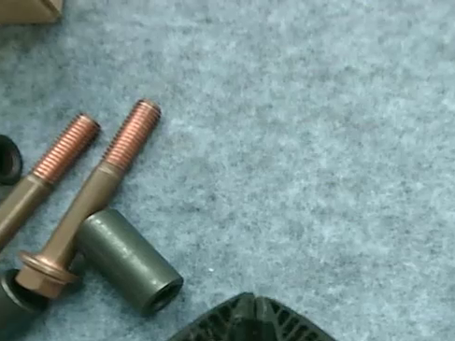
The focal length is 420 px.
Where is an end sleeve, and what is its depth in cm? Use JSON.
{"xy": [127, 257], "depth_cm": 13.3}
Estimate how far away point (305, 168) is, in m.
0.15
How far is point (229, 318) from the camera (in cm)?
11.5
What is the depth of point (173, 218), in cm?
14.8
